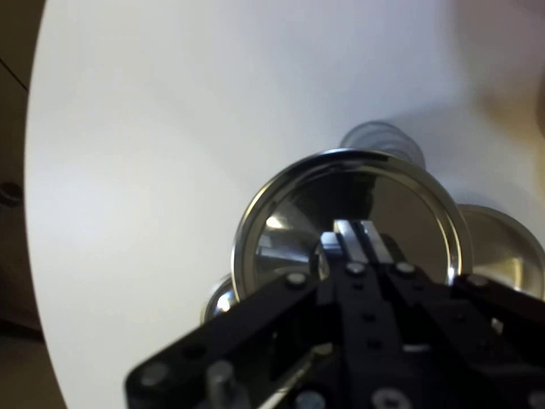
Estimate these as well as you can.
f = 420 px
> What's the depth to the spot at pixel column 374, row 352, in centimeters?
9 cm.
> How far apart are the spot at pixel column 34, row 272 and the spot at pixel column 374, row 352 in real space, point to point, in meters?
0.30 m.
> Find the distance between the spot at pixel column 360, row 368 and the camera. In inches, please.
3 in.
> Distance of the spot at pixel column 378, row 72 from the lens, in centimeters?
24 cm.
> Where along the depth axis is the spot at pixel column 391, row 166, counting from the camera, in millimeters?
184 mm.
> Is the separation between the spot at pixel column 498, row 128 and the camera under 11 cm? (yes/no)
No.
